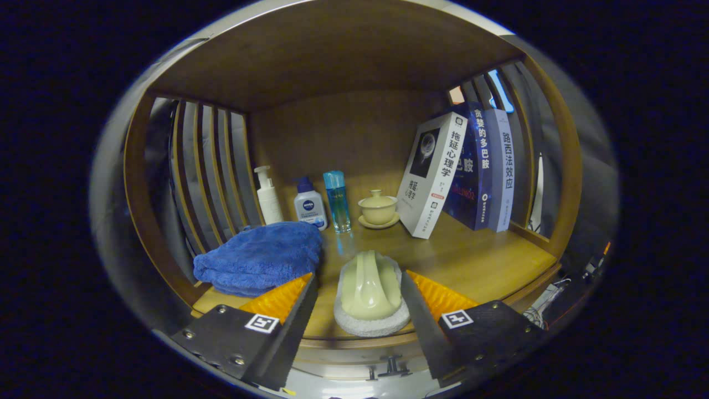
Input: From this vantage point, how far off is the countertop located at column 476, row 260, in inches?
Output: 8.1 in.
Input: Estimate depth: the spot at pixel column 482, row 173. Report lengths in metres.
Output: 0.250 m.
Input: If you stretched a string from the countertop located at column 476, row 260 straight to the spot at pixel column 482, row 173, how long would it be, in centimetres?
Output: 16.4 cm.
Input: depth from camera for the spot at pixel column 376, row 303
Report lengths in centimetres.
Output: 12.7 cm.
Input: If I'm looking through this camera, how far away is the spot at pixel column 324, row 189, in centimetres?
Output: 43.6 cm.
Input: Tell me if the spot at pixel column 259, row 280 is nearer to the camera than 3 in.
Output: No.
